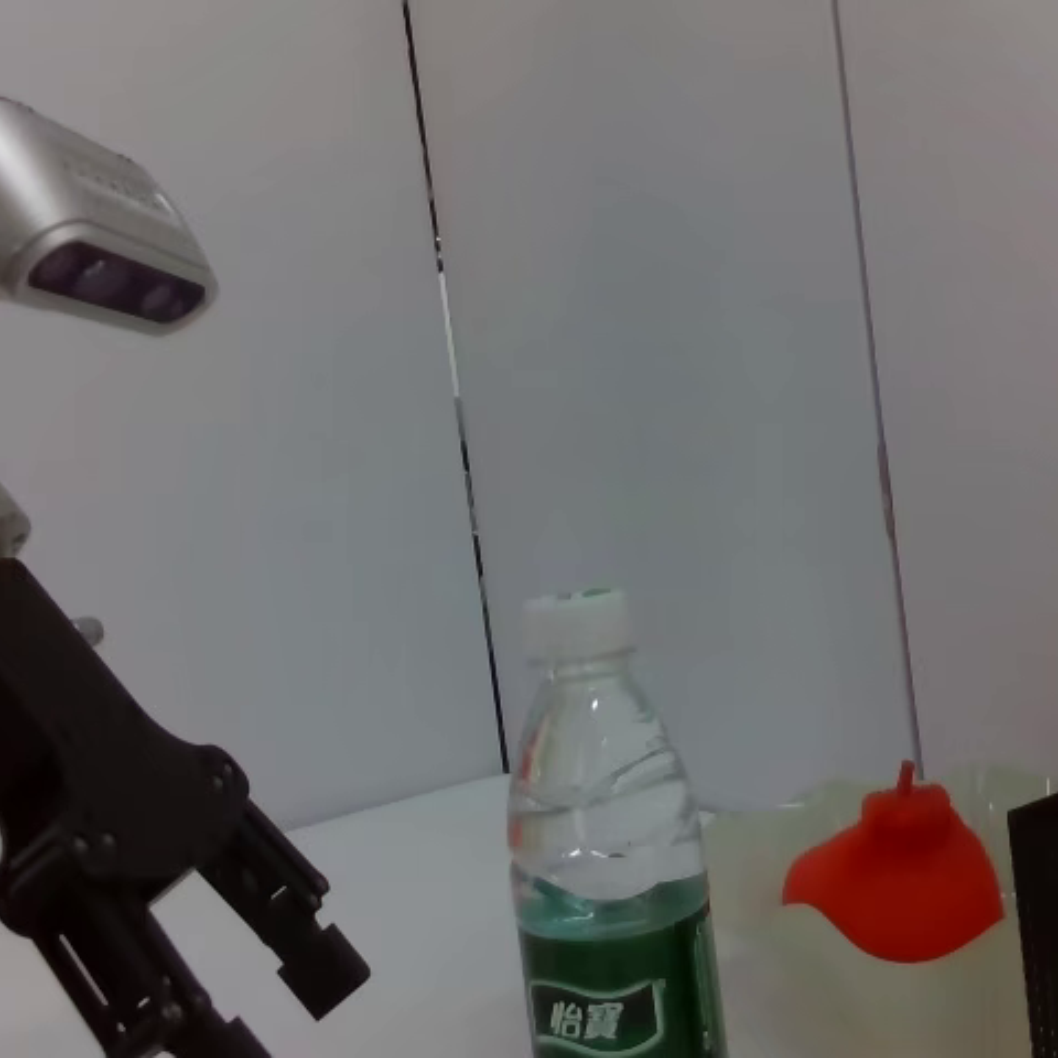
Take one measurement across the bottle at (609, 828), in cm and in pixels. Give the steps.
Actual size ≈ 5.8 cm
Edges: (508, 840), (696, 819)
Size in the image = √((696 - 508)² + (840 - 819)²) = 189 px
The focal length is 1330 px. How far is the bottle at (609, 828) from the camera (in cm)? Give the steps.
Depth = focal length × actual size / size in the image = 1330 × 5.8 / 189 = 40.8 cm
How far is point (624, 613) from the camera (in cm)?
40.4
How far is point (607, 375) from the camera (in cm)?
85.6
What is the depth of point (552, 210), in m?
0.88
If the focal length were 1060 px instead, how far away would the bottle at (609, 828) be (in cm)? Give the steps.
Depth = focal length × actual size / size in the image = 1060 × 5.8 / 189 = 32.5 cm
